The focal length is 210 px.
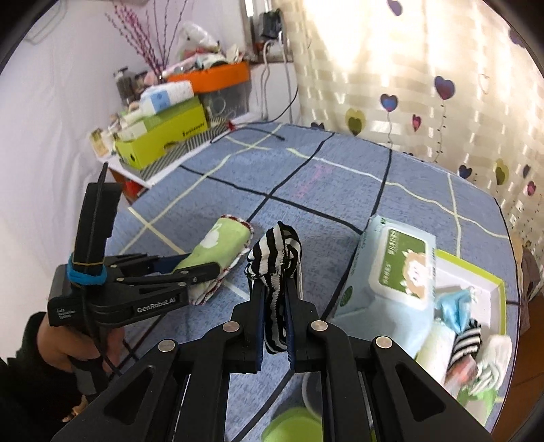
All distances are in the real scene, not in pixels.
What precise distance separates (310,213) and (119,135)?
23.61 inches

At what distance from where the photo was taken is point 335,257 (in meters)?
0.257

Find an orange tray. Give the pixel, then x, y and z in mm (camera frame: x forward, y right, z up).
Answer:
(218, 77), at (500, -164, 474)

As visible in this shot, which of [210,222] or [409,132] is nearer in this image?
[210,222]

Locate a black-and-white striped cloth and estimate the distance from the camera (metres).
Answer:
(275,258), 0.118 metres

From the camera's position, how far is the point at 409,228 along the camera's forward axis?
0.204m

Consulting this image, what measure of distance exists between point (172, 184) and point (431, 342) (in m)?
0.510

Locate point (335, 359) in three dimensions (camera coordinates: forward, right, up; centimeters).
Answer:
(5.8, 2.1, -4.3)

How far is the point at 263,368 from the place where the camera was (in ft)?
0.592

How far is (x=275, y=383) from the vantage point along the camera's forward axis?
0.555 feet

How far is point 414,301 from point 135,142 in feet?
2.082

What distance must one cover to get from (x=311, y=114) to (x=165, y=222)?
461 mm

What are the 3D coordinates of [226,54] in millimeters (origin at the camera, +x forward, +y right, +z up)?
(528, -158, 620)

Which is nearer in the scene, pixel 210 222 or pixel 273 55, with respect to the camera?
pixel 210 222

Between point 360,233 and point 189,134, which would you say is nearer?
point 360,233

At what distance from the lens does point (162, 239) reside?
309mm

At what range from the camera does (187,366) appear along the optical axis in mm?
62

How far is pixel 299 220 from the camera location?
12.10 inches

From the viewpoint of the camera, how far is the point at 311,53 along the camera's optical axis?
15.45 inches
